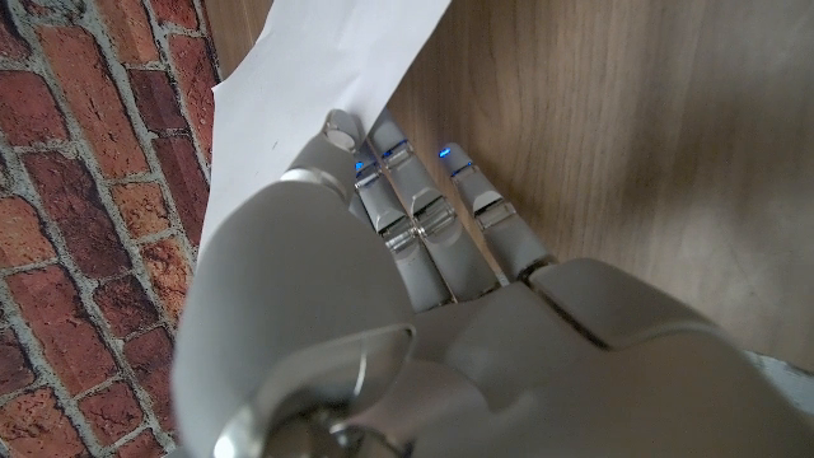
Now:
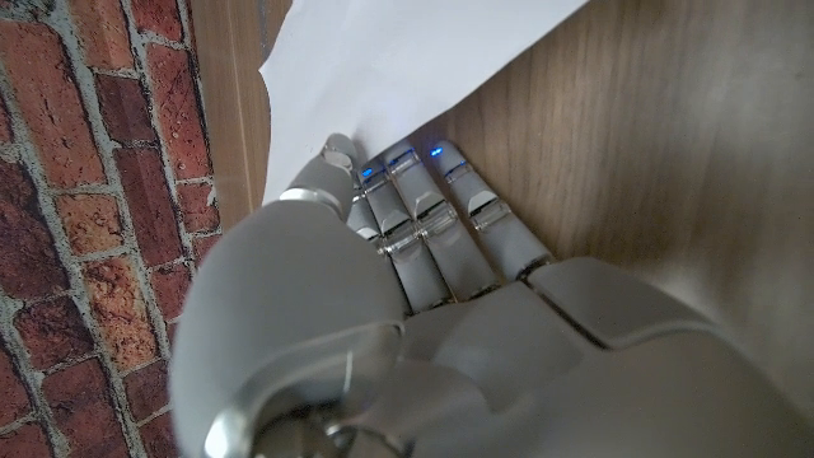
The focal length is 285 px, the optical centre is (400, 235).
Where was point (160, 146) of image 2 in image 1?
[191, 133]
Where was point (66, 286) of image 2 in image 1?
[130, 266]
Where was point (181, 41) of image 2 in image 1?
[197, 28]
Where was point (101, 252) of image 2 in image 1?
[153, 234]
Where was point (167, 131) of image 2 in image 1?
[195, 118]
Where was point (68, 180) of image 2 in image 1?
[118, 170]
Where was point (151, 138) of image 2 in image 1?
[183, 125]
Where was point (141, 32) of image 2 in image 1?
[162, 24]
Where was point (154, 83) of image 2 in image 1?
[179, 73]
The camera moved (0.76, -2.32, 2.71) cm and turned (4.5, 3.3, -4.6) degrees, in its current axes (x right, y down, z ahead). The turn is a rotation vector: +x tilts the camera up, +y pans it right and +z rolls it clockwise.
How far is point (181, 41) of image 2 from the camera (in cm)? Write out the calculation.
Same point in image 1: (197, 28)
Lens distortion: small, but non-square pixels can throw off triangulation
Estimated depth ≈ 46.8 cm
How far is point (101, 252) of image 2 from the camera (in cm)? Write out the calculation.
Same point in image 1: (153, 234)
Lens distortion: small
Without the rotation = (153, 234) rotated by (-4.5, -3.3, 4.6) degrees = (123, 235)
Parallax in x = 123 - 101 = 22 px
Pixels from centre = 123 - 400 = -277 px
Depth = (focal length · move right - pixels from centre · move ahead) / parallax = (285 · 0.76 - (-277) · 2.71) / 22 = (216.6 - (-750.67)) / 22 = 967.27 / 22 = 44.0 cm
